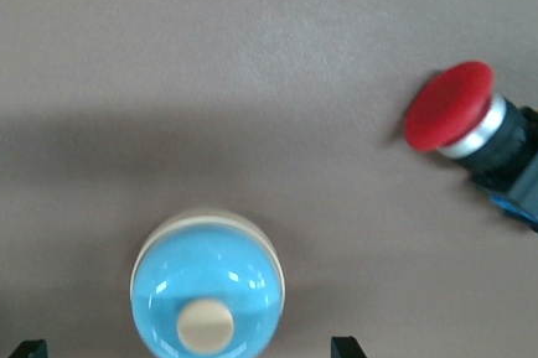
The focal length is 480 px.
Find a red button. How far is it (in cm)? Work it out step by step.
Position in the image: (450, 105)
Endpoints: (411, 145), (490, 67)
Apparent span = sqrt((490 - 411)**2 + (145 - 67)**2) = 111 px
Actual span ~ 3.7 cm
Distance from the camera = focal length * actual span / apparent span = 480 * 3.7 / 111 = 16.0 cm
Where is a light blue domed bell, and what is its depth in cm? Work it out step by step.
Position in the image: (208, 281)
Endpoints: (132, 292), (284, 292)
Apparent span = 284 - 132 = 152 px
Actual span ~ 5.7 cm
Distance from the camera = focal length * actual span / apparent span = 480 * 5.7 / 152 = 18.0 cm
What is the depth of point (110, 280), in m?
0.204
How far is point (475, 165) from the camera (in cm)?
17.5
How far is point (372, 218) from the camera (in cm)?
20.0
